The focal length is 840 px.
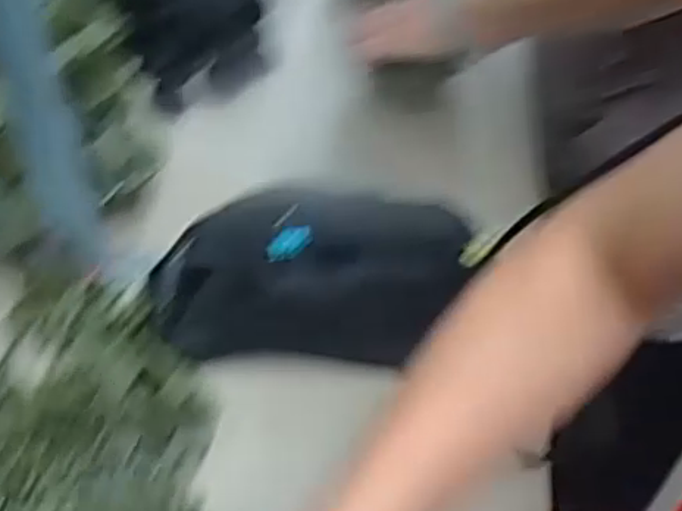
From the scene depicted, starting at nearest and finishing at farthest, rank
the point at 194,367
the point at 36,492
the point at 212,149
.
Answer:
the point at 36,492 → the point at 194,367 → the point at 212,149

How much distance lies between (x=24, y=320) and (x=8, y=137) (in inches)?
5.58

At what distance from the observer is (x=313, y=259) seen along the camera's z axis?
60.1 centimetres

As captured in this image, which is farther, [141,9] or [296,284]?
[141,9]

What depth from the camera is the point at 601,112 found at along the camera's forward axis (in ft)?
2.409

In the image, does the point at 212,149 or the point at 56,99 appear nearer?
the point at 56,99

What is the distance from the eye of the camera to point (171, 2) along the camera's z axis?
0.861 metres

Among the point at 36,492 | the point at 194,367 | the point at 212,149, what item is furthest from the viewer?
the point at 212,149

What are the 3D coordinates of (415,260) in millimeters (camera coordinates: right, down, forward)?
(51, 4, 610)

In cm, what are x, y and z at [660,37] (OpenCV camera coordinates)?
(22.7, -15.8, 64.9)

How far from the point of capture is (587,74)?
2.378 ft

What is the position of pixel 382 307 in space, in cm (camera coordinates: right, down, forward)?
(2.8, 3.7, 60.7)

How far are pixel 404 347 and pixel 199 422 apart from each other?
156 mm

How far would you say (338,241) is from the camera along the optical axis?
606 mm

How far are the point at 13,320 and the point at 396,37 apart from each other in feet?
1.264

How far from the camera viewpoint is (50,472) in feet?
1.754

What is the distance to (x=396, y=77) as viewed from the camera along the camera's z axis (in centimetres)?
78.1

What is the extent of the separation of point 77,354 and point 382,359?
0.221 m

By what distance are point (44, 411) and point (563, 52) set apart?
1.672 feet

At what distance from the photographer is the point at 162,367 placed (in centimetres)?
58.6

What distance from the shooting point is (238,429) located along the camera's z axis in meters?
0.577

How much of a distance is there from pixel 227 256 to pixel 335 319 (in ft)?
0.295

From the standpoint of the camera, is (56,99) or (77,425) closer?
(77,425)
